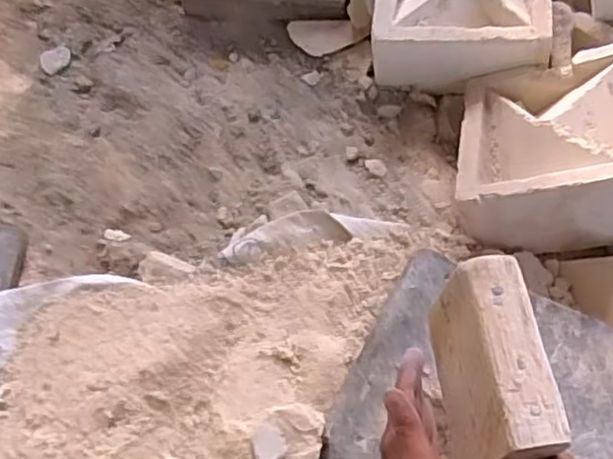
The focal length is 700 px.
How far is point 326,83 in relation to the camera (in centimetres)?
86.4

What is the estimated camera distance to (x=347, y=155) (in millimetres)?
802

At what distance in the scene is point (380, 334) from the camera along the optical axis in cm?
63.5

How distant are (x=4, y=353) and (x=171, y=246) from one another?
7.52 inches

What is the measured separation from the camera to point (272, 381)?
0.62 meters

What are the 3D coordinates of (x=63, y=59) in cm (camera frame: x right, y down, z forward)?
(-30.2, -21.2, 90.6)

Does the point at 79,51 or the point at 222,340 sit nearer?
the point at 222,340

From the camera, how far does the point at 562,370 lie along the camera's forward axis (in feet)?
1.98

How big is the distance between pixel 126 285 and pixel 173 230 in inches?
3.28

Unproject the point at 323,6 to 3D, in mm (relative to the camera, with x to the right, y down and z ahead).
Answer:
(22, -276, 873)

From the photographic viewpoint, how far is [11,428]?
2.107 feet

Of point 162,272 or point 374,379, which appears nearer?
point 374,379

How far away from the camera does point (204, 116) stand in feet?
2.78

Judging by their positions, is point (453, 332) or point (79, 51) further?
point (79, 51)

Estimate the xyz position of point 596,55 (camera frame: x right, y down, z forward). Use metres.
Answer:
(0.316, -0.190, 0.745)

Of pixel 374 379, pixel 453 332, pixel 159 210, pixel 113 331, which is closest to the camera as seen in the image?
pixel 453 332

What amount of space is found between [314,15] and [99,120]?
0.956ft

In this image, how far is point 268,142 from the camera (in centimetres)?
81.9

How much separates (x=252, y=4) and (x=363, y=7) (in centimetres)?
14.3

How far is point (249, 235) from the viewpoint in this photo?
2.389 ft

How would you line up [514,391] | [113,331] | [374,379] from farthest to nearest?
[113,331]
[374,379]
[514,391]

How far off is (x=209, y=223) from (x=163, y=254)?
68mm

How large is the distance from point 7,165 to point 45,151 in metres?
0.04
